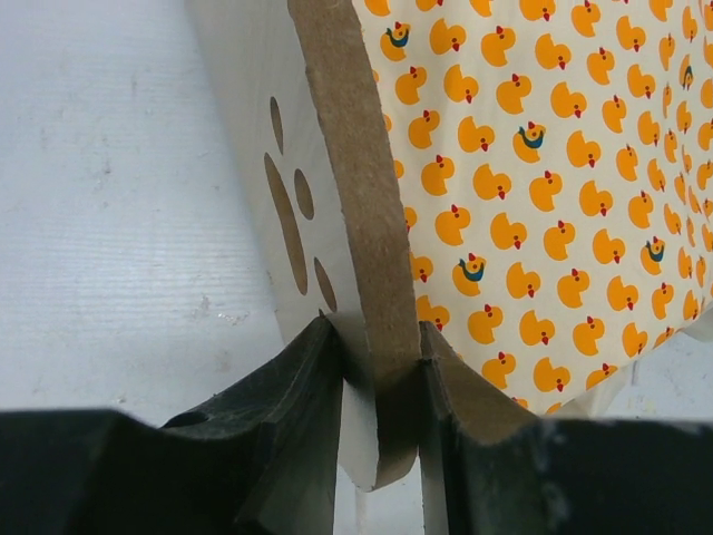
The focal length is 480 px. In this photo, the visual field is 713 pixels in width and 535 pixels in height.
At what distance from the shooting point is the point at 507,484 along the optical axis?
0.038 metres

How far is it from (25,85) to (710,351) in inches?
22.77

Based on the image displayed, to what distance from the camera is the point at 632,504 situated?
28mm

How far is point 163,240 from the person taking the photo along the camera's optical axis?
1.065 ft

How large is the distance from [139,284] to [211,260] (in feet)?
0.151

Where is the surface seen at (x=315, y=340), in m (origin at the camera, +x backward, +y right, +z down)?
(-0.120, -0.010, 0.018)

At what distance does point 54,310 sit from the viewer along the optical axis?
1.006 ft

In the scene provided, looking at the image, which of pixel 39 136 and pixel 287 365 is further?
pixel 39 136

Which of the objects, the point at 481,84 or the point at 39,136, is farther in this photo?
the point at 39,136

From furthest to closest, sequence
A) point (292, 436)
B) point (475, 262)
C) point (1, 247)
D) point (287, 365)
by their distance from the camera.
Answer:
point (1, 247)
point (475, 262)
point (287, 365)
point (292, 436)

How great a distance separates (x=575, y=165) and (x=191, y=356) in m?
0.257

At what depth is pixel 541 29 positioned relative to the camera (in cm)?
21.9

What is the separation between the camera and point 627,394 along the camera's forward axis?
0.396 m

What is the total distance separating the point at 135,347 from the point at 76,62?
185 millimetres

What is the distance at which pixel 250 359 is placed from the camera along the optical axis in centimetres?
32.9

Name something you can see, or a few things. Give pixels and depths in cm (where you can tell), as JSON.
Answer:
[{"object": "mattress", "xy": [594, 167], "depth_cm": 22.4}, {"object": "paw-print cutout", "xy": [292, 217]}]

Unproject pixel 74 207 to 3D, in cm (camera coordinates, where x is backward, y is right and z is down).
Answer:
(-31.4, -17.6, -3.7)

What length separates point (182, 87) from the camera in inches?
13.21
